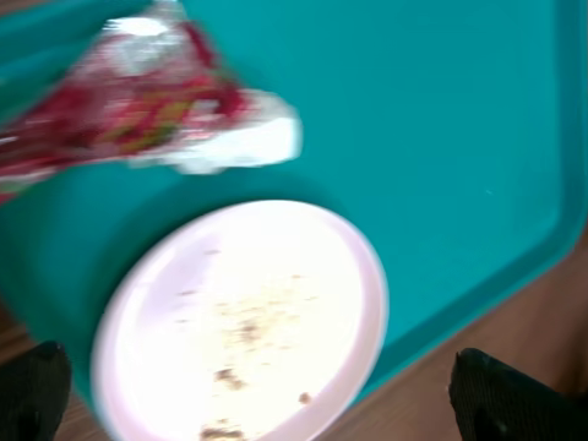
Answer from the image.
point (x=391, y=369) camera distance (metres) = 0.319
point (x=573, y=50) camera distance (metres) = 0.311
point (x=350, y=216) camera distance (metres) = 0.271
